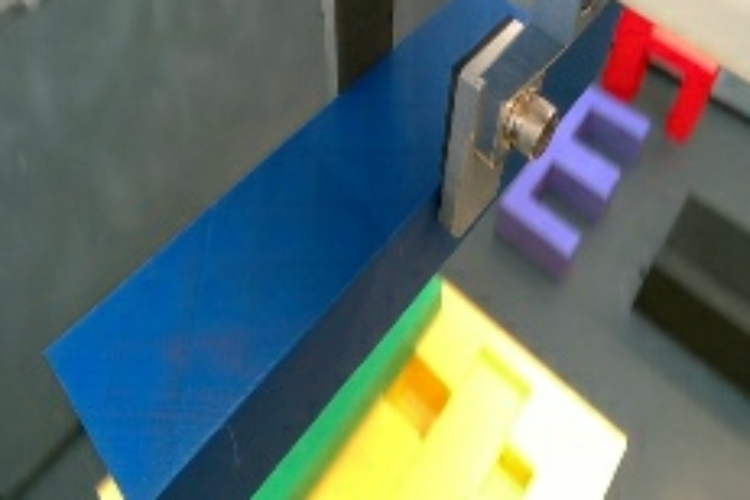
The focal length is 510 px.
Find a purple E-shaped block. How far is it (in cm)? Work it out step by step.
Pixel: (582, 167)
Edge pixels: (523, 251), (616, 103)
Apparent span = √((616 − 523)² + (251 − 103)²) = 175 px
Actual span ≈ 15.5 cm
Distance from the camera = focal length × actual span / apparent span = 510 × 15.5 / 175 = 45.2 cm
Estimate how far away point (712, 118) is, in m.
0.52
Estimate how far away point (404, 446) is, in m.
0.32
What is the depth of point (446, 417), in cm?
33.0
